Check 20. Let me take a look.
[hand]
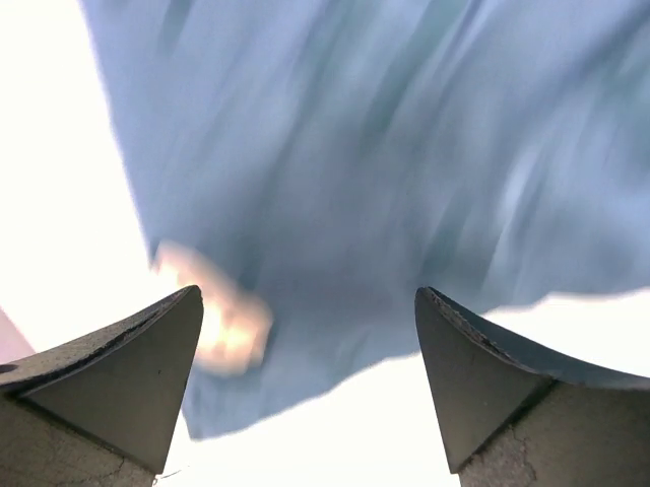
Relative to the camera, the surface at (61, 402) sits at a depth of 2.8 inches.
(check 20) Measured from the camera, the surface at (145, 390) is 4.0 inches away.
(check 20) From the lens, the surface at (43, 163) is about 12.9 inches away.
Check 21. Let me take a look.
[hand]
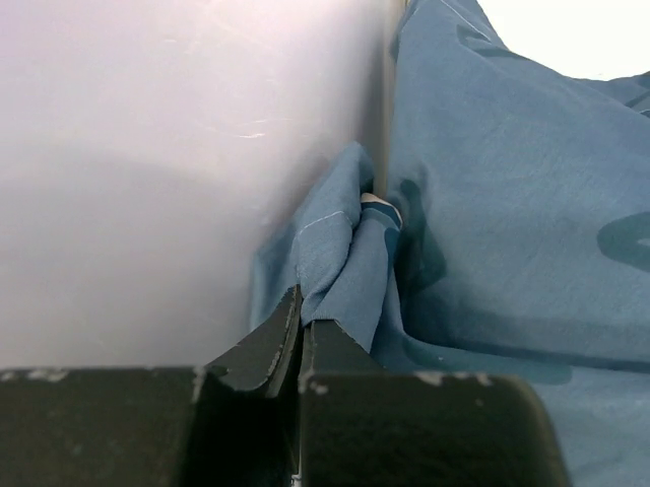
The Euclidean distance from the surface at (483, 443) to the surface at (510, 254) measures 7.1 inches.
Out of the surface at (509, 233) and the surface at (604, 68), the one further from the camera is the surface at (604, 68).
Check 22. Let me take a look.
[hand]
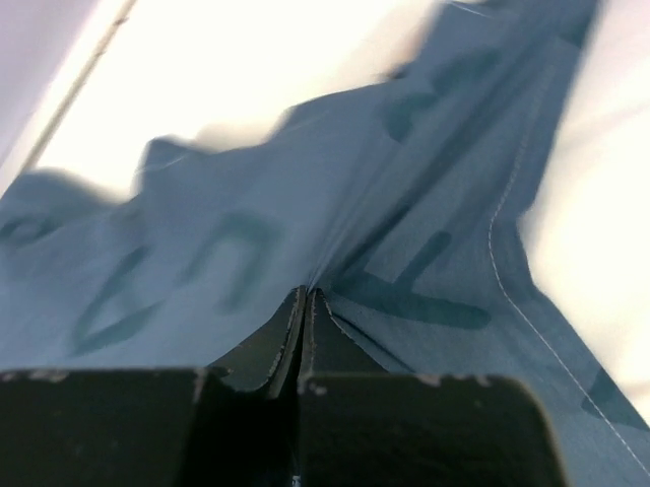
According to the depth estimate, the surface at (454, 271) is 9.5 inches from the camera.
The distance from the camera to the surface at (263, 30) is 12.2 inches.
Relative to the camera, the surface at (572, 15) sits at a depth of 9.7 inches.
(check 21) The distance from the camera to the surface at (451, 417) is 1.2 inches.
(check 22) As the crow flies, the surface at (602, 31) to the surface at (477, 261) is 6.6 inches.
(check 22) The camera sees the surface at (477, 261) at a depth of 9.4 inches.
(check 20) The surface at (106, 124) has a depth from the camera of 12.7 inches.
